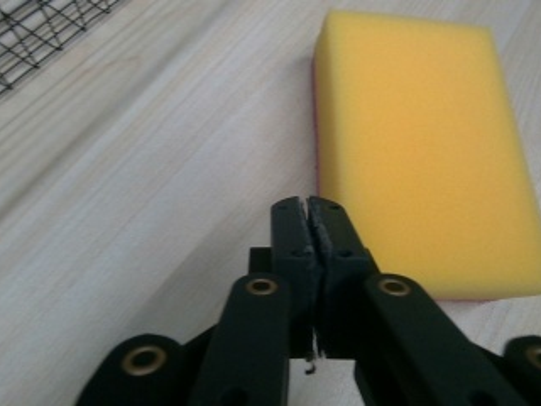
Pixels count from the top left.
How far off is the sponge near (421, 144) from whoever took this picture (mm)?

125 millimeters

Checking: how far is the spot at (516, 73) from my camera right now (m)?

0.185 meters

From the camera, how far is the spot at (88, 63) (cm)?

15.5 centimeters

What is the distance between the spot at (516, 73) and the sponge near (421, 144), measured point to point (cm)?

10.5 centimeters

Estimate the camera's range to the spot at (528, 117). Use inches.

6.9 inches

